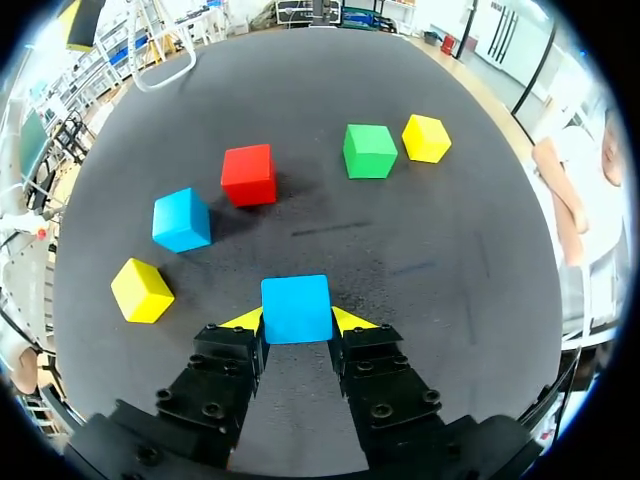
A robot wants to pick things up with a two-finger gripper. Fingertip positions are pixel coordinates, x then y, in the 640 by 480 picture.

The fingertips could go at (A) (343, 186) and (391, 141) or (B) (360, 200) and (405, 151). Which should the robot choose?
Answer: A

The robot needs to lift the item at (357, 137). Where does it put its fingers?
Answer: [[340, 131], [360, 193]]

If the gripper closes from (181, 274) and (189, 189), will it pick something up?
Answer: Yes

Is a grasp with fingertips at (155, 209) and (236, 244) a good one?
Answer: Yes

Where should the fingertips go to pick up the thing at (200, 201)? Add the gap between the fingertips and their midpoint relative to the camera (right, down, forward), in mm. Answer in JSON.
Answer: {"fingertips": [[192, 184], [200, 273]], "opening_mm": 71, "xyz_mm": [-77, -5, 132]}

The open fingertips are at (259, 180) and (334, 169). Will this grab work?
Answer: No

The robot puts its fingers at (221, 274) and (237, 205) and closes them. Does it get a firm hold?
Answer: No

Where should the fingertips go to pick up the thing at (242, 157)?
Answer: [[219, 187], [291, 178]]

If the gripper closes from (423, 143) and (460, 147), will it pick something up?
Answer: No

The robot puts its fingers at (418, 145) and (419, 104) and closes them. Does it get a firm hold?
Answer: No

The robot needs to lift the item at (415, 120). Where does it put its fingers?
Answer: [[399, 116], [447, 180]]

